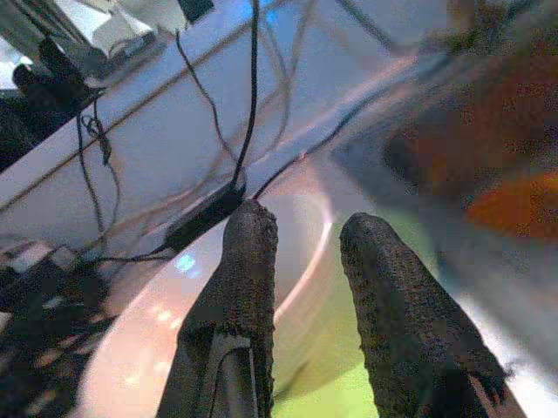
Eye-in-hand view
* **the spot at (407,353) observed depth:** 6.0 cm
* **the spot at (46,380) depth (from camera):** 34.5 cm
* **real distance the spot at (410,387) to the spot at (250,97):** 47.8 cm
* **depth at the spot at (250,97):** 49.1 cm
